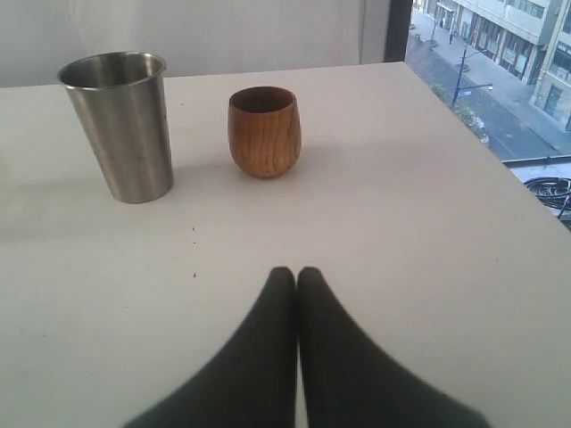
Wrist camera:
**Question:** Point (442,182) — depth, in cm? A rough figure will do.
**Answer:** 48 cm

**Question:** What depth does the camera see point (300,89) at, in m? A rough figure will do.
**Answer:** 0.69 m

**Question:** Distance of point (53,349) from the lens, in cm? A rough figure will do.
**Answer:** 31 cm

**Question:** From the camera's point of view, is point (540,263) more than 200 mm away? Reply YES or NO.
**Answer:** YES

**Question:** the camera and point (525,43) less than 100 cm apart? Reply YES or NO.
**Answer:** NO

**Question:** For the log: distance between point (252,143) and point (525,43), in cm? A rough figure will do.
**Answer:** 204 cm

